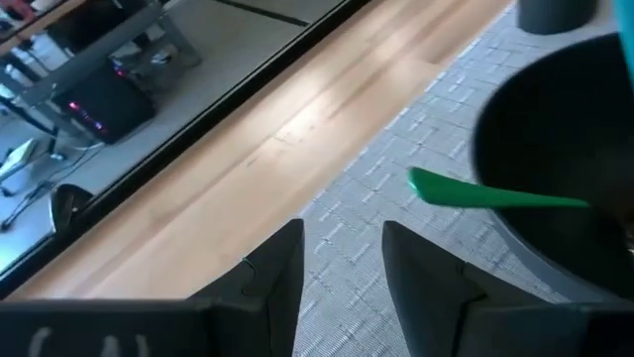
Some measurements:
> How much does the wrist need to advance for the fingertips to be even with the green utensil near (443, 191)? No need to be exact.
0.02 meters
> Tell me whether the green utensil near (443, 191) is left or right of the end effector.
right
